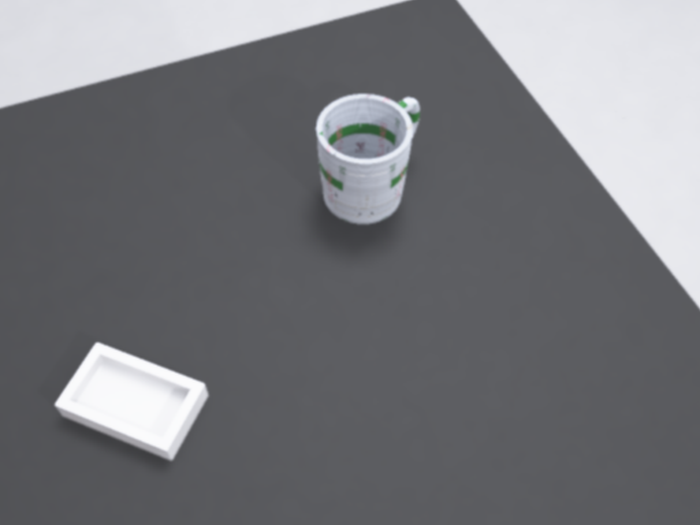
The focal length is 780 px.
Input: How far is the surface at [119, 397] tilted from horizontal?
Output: 0 deg.
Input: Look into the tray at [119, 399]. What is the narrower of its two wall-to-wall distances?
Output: 3.9 centimeters.
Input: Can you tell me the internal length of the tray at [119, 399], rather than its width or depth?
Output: 7.3 centimeters.
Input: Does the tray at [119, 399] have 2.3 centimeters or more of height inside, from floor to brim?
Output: No.
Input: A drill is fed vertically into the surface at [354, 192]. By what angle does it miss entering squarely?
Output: 87 deg.
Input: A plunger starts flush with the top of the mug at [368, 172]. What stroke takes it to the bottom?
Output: 7.4 centimeters.
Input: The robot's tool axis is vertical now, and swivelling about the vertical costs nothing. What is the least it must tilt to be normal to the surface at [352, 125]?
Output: 87 deg.
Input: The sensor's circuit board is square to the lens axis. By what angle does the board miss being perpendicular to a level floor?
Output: 55 deg.
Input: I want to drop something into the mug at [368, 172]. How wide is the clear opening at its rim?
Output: 6.5 centimeters.
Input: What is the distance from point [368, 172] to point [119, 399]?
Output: 24.3 centimeters.
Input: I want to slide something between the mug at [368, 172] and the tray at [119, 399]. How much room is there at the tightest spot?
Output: 18.4 centimeters.
